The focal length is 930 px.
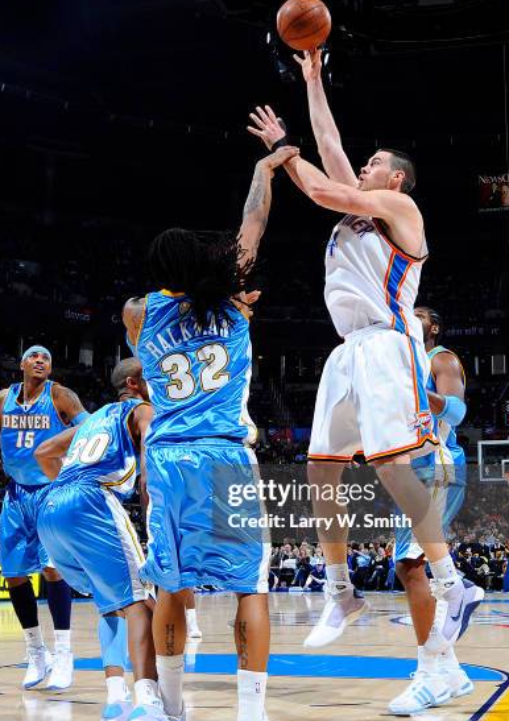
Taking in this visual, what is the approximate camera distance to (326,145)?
15.3 ft

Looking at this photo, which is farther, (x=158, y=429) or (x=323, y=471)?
(x=323, y=471)

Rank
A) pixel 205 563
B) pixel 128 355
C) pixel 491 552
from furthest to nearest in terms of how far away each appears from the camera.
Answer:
pixel 128 355 → pixel 491 552 → pixel 205 563

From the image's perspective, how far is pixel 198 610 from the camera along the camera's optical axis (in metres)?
12.7

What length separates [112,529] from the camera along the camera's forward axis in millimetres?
4410

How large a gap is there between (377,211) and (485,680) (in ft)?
9.75

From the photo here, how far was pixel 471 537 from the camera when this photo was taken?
20.5m

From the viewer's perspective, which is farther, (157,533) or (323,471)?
(323,471)

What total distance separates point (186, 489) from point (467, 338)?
1004 inches

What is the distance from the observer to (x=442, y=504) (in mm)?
5585

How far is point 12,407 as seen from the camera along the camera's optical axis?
21.4 feet

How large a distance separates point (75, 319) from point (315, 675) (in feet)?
67.5

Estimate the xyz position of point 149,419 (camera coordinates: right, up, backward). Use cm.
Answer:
(-49, -28, -438)

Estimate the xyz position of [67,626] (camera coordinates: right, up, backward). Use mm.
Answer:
(-1165, -1663, -5806)

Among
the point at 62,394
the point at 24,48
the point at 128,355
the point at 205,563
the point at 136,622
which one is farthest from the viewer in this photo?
the point at 128,355

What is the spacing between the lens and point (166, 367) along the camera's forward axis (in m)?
3.59

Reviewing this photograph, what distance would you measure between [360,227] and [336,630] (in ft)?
6.21

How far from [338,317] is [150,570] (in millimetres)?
1679

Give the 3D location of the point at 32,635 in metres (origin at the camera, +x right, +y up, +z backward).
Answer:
(-1.40, -1.74, -5.86)

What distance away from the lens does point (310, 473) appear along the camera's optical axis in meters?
4.43

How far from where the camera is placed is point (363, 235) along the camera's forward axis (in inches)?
176

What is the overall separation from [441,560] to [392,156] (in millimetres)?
2007

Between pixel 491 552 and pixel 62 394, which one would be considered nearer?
pixel 62 394
